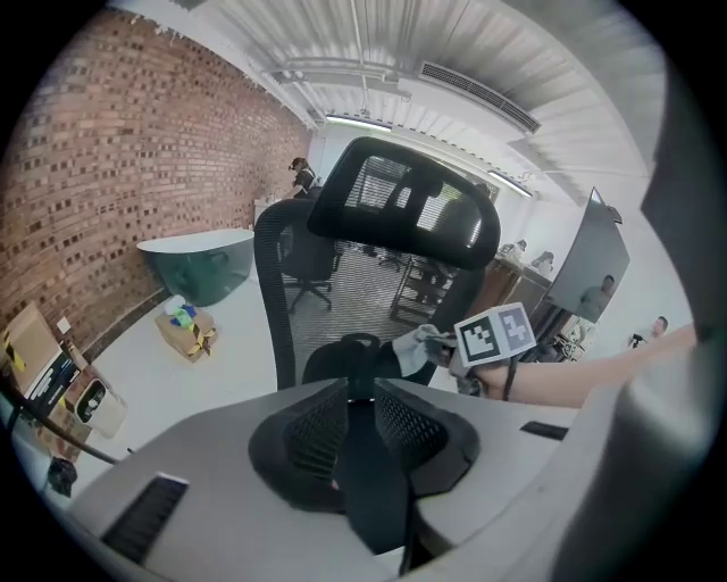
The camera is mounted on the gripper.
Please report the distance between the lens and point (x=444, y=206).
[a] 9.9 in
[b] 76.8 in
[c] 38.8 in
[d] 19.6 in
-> [a] 9.9 in
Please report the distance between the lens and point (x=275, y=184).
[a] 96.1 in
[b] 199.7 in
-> [a] 96.1 in
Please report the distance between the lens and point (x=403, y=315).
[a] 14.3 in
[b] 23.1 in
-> [a] 14.3 in
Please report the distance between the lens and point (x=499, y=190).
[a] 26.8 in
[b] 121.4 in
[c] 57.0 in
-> [b] 121.4 in
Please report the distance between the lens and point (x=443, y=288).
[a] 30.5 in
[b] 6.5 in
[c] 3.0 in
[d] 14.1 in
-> [d] 14.1 in
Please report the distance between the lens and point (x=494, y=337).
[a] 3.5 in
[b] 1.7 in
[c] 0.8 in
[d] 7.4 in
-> [d] 7.4 in
